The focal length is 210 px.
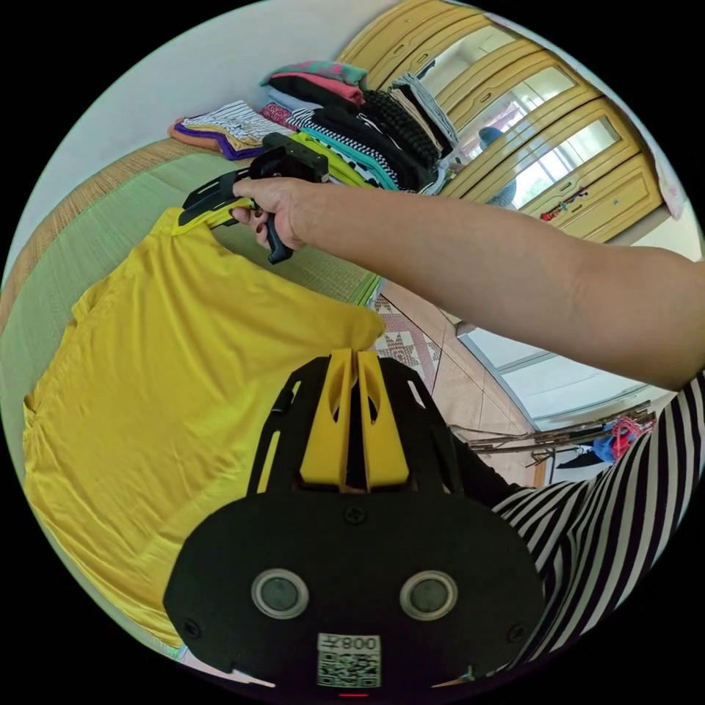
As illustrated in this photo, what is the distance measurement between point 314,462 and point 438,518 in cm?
4.3

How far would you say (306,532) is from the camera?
4.2 cm

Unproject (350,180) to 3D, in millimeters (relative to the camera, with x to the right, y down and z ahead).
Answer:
(-12, -527, 479)

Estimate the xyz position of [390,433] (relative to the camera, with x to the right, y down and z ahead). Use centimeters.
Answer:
(1.4, 2.9, 7.5)

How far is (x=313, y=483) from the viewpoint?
0.197ft

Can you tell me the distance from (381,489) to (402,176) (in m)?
0.679

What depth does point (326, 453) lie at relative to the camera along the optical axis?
0.223 ft

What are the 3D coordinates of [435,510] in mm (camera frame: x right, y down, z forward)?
(23, 43, 46)

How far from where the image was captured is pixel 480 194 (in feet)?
2.948

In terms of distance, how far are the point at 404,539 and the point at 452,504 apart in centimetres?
1.7

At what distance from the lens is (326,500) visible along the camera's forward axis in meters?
0.050

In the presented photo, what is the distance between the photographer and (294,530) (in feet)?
0.138

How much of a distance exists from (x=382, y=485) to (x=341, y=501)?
0.017m

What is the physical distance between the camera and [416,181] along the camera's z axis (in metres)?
0.439

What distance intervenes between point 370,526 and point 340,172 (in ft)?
2.359

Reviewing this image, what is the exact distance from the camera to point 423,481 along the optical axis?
0.059 metres

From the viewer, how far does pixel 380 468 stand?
0.064 meters

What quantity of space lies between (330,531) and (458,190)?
5.215 ft
